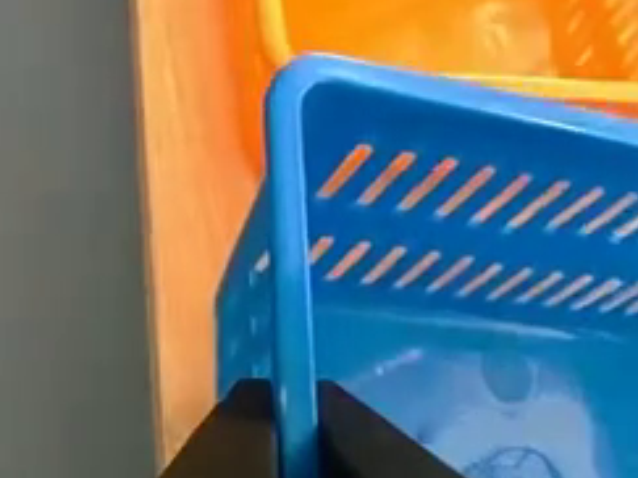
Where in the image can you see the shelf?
[171,156]

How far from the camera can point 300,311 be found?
10.2cm

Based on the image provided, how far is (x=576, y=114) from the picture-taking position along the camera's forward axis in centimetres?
13.5

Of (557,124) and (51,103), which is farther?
(51,103)

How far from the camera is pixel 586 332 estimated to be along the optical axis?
0.191 metres

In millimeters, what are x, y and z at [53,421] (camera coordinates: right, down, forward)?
(-71, 49, 221)

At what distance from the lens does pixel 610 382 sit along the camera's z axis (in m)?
0.189

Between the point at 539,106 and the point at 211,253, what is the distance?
0.299 feet

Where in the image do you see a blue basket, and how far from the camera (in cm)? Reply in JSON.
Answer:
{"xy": [623, 445], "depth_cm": 18.5}

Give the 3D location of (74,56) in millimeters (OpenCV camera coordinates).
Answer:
(-76, -56, 261)

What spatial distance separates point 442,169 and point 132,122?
143 millimetres

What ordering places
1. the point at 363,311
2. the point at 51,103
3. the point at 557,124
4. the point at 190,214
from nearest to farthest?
the point at 557,124, the point at 363,311, the point at 190,214, the point at 51,103

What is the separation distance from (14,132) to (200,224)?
8.2 centimetres

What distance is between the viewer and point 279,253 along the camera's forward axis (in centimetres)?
10.4

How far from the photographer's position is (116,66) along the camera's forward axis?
0.867 feet

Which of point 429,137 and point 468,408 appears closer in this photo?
point 429,137

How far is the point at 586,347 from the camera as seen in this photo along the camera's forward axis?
0.190 metres

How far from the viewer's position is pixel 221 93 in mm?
216

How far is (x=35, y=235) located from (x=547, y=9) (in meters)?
0.172
